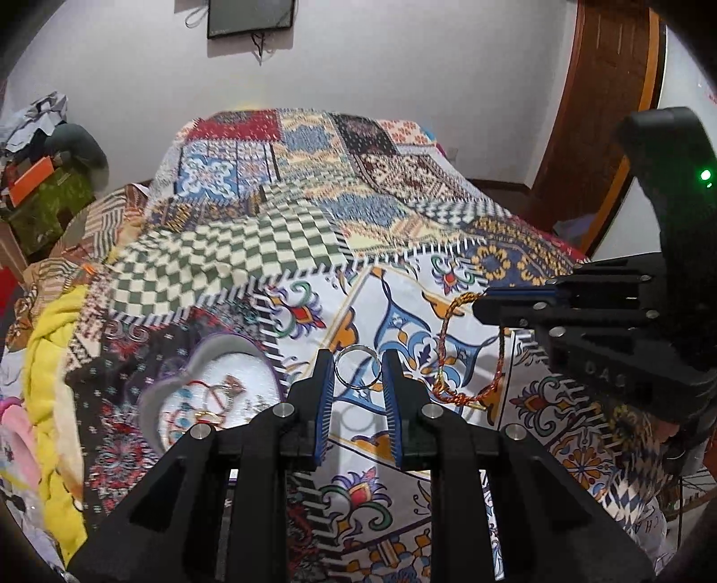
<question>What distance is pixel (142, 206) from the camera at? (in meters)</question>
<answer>0.654m.</answer>
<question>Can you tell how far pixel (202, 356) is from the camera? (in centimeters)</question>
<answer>15.7cm.</answer>
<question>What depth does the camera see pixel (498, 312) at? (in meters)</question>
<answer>0.147m.</answer>
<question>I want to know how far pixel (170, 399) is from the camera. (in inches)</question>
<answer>5.4in.</answer>
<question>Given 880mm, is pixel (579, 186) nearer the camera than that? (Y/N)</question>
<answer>N.</answer>
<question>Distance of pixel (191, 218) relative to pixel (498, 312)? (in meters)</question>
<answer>0.451m.</answer>
